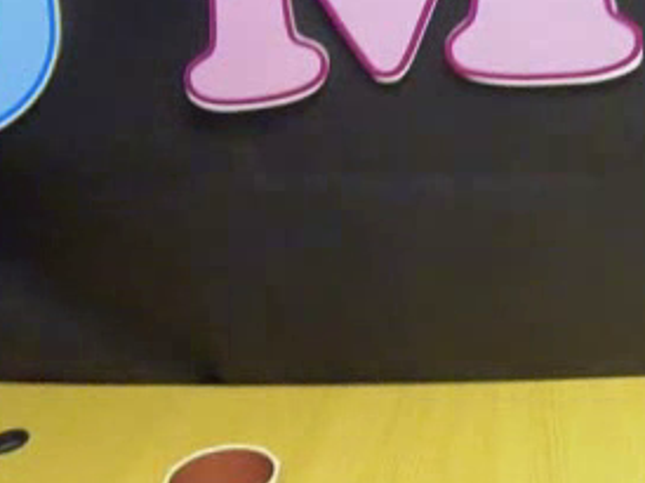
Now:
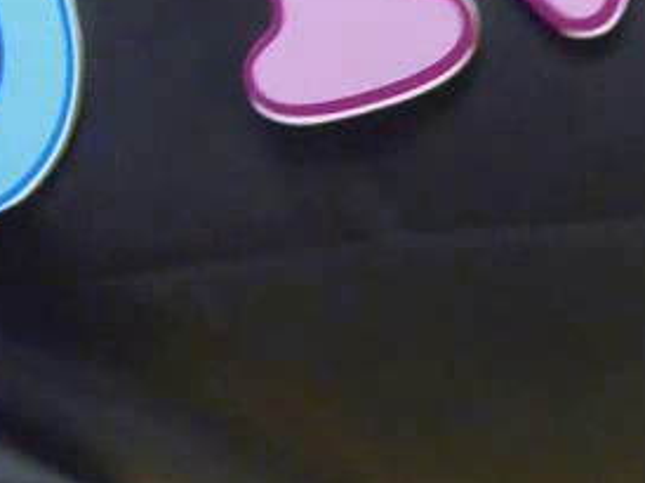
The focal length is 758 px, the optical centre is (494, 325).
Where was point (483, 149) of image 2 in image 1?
[315, 134]
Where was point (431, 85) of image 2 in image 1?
[297, 98]
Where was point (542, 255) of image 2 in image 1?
[339, 196]
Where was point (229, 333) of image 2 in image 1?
[125, 236]
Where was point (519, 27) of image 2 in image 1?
[351, 70]
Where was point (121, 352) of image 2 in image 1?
[32, 250]
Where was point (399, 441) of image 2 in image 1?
[230, 312]
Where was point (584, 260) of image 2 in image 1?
[363, 200]
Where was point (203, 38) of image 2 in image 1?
[152, 47]
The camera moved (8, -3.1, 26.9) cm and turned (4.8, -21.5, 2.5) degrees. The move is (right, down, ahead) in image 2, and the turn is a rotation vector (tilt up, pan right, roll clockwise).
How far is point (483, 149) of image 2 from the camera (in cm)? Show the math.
Match in image 1: (315, 134)
Lens distortion: too large to triangulate
Depth: about 33.8 cm
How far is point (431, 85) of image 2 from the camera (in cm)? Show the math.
Match in image 1: (297, 98)
Lens distortion: too large to triangulate
Depth: about 32.4 cm
